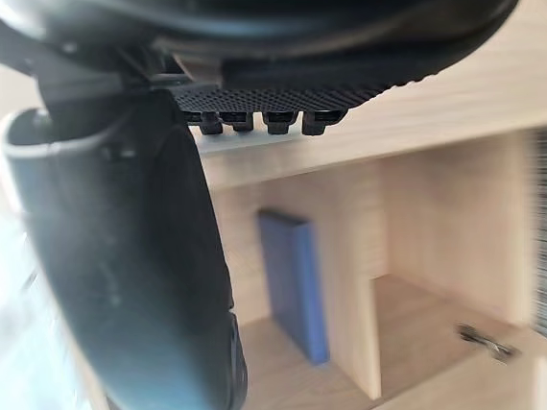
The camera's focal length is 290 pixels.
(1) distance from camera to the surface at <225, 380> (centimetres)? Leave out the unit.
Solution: 7.5
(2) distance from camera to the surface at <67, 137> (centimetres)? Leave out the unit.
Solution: 4.3
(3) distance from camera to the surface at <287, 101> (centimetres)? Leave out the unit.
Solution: 7.5
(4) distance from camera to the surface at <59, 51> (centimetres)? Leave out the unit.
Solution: 4.2
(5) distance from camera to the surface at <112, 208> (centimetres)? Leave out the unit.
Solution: 4.6
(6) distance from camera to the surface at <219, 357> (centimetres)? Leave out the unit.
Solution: 7.1
